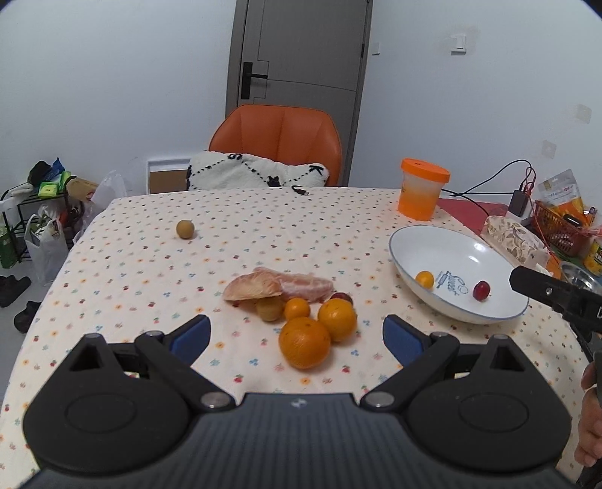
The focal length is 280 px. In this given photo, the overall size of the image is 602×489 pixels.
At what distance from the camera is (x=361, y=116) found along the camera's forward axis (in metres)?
1.710

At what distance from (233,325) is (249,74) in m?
1.628

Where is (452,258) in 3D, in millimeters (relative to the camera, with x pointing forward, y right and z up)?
(378, 231, -10)

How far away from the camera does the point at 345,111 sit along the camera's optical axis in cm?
171.3

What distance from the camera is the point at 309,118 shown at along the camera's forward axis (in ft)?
3.104

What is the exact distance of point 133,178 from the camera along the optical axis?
1.510 meters

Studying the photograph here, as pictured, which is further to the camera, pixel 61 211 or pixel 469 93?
pixel 61 211

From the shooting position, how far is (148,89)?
1.268 m

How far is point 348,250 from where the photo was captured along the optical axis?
391mm

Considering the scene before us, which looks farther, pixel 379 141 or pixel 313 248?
pixel 379 141

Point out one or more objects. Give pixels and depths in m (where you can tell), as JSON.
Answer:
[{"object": "red basket", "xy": [557, 226]}, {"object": "brownish round fruit", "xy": [269, 309], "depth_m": 0.250}, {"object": "small orange fruit", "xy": [296, 309], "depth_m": 0.251}, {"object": "small red fruit", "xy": [481, 290], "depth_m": 0.296}, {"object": "lone brown fruit", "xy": [185, 228], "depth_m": 0.364}, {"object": "orange-lidded jar", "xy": [421, 188], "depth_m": 0.489}]

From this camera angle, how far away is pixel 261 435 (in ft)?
0.156

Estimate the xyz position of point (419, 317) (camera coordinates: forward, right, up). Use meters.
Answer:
(0.281, 0.132, -0.072)

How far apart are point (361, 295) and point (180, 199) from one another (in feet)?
1.223

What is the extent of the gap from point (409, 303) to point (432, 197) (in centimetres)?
29.0

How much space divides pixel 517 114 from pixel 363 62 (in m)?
1.198

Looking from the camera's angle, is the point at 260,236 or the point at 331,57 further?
the point at 331,57

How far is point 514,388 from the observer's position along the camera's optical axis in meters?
0.048
